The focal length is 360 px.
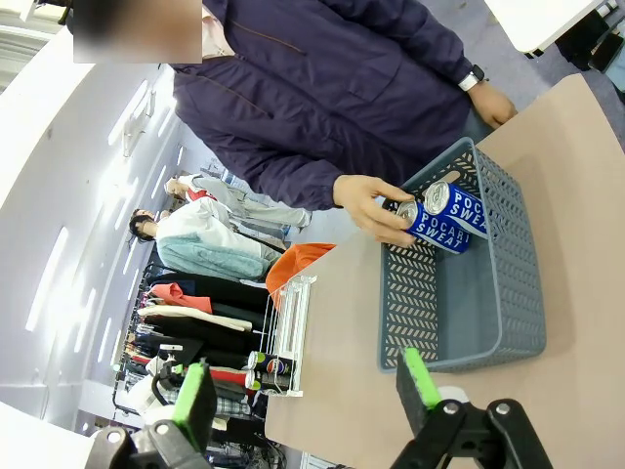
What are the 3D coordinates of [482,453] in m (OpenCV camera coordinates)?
(0.052, 0.061, 0.084)

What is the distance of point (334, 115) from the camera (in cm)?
60.5

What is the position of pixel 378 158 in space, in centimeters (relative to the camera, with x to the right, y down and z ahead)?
(13.6, -16.6, 66.0)

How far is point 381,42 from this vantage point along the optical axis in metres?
0.526

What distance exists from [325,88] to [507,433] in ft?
1.914

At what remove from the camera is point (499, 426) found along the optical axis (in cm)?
8.0

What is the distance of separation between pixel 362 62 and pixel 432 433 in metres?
0.578

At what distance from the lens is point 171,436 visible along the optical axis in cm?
8.9

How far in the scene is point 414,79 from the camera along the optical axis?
553 millimetres

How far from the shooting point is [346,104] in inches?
22.89

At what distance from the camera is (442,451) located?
0.078m

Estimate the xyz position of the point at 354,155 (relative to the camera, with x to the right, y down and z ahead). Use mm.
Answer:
(88, -169, 652)

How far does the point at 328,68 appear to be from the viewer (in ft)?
1.786

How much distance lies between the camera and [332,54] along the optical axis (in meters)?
0.530

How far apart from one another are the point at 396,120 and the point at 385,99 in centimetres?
4.9
